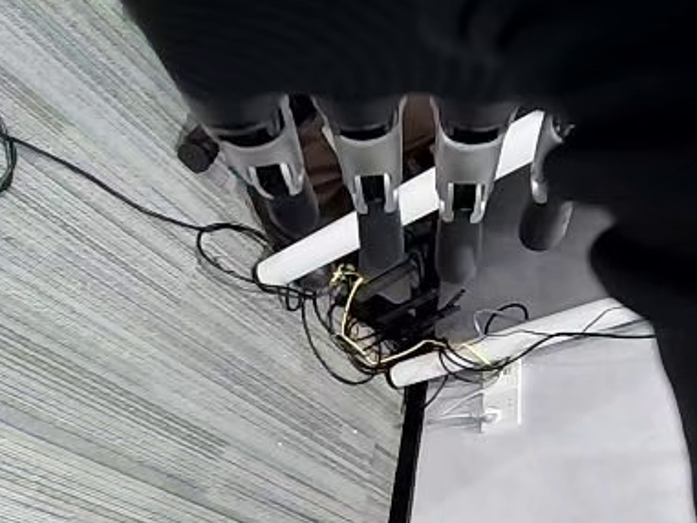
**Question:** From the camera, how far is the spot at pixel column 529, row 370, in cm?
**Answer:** 98.8 centimetres

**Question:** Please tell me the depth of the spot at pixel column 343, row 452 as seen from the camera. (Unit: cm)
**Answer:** 99.9 centimetres

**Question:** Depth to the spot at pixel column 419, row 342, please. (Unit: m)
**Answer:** 1.070 metres

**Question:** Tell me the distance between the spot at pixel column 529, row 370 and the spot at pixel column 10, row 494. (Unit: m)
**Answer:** 0.775 metres

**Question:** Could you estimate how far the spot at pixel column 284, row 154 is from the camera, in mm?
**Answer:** 147 millimetres

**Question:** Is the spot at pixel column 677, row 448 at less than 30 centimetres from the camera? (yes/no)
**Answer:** no

